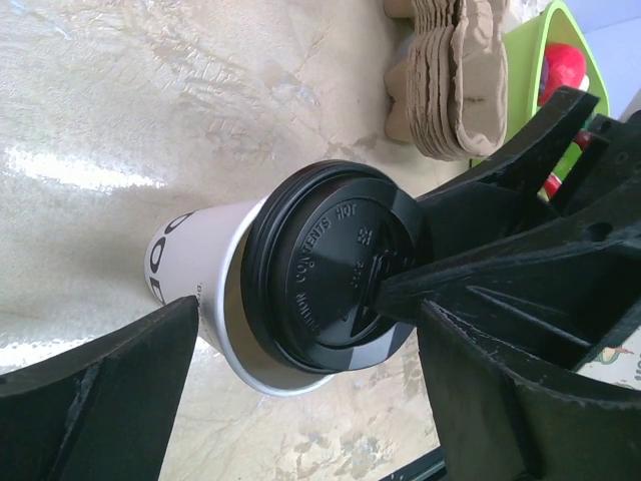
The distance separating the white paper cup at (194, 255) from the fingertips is 5.0 centimetres.
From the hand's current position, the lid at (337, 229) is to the right.
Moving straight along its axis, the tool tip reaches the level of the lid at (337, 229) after 1.8 centimetres.
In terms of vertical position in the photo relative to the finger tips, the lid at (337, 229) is further up.
